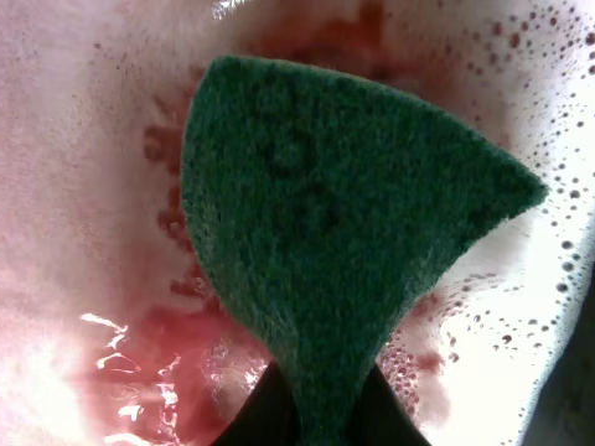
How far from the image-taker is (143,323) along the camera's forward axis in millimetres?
96

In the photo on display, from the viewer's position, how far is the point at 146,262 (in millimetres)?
91

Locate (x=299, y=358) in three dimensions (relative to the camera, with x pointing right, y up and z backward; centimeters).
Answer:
(0.0, -2.3, -6.7)

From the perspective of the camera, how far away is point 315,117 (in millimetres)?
64

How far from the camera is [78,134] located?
8.2 centimetres

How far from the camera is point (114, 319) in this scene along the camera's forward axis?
95 mm

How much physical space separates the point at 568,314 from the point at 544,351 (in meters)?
0.012

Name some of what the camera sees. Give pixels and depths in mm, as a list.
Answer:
- green sponge (332,223): 66 mm

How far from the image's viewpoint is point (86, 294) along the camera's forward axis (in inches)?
3.63

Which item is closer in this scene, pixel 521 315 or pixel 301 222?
pixel 301 222

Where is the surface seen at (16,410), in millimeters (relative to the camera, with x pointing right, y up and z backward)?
(-69, -47, -103)

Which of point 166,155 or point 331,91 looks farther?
point 166,155

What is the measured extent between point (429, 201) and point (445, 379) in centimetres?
6.2

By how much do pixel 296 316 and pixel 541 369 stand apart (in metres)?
0.080

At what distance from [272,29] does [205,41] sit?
0.042 ft

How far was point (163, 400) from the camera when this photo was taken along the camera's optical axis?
0.102 metres

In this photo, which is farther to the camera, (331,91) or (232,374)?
(232,374)

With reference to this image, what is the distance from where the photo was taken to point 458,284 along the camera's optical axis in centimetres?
9.4
